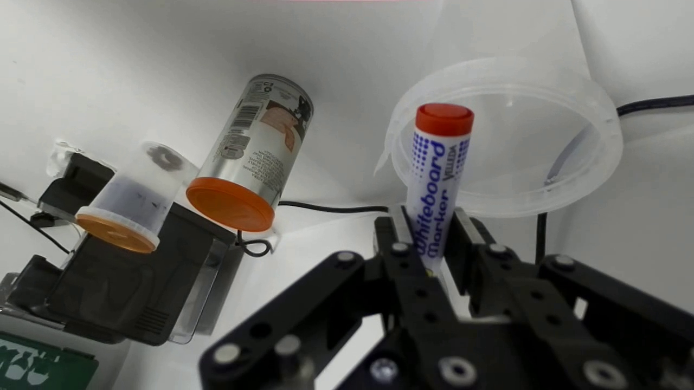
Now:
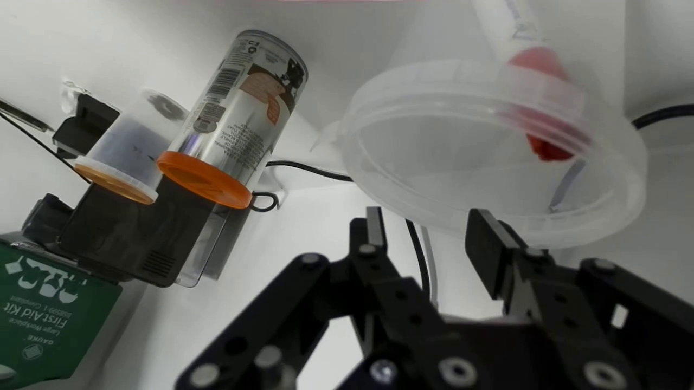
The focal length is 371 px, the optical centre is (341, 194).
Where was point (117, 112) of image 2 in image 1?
[110, 170]
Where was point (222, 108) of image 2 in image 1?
[247, 138]
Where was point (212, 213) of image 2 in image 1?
[203, 266]
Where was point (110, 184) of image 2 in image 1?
[110, 235]
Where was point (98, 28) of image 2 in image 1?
[110, 85]
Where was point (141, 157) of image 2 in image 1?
[145, 204]
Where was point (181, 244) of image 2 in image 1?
[174, 298]
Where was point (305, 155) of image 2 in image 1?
[305, 193]
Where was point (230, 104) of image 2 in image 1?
[254, 134]
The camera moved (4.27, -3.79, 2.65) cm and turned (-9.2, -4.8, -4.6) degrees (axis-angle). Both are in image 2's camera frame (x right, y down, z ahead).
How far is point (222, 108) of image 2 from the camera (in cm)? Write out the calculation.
Match in image 1: (247, 138)
Lens distortion: small
Corrected for the turn = (247, 138) rotated by (9.2, 4.8, 4.6) degrees = (284, 70)
Shift in x = 284 - 222 = 62 px
Pixels from centre = 284 - 341 = -57 px
Depth = (focal length * move right - pixels from centre * move ahead) / shift = (371 * 4.27 - (-57) * 2.65) / 62 = (1584.17 - (-151.05)) / 62 = 1735.22 / 62 = 28.0 cm
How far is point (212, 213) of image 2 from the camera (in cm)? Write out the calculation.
Match in image 1: (203, 266)
Lens distortion: small
Corrected for the turn = (203, 266) rotated by (9.2, 4.8, 4.6) degrees = (237, 195)
Shift in x = 237 - 212 = 25 px
Pixels from centre = 237 - 341 = -104 px
Depth = (focal length * move right - pixels from centre * move ahead) / shift = (371 * 4.27 - (-104) * 2.65) / 25 = (1584.17 - (-275.6)) / 25 = 1859.77 / 25 = 74.4 cm
